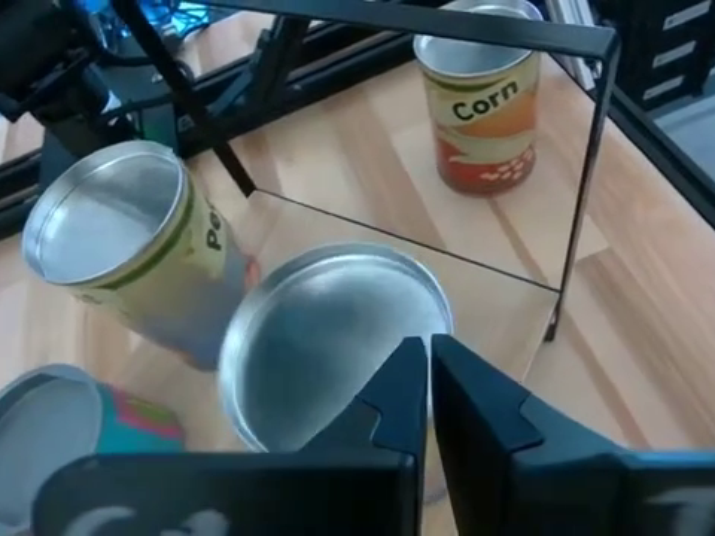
Query: With depth held fixed, what translation aligns the gripper with the Corn can at pixel <486, 103>?
Result: right by 40 millimetres, then up by 53 millimetres
Query: Compute the distance along the gripper's forward axis from the finger tips to the Corn can at pixel <486, 103>.
Result: 146 millimetres
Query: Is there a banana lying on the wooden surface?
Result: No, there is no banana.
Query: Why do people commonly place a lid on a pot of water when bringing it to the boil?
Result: A lid traps heat, so the water boils sooner.
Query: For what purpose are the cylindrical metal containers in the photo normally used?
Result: Storing preserved food
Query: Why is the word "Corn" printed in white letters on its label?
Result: The word "Corn" is printed in dark letters, not white ones.
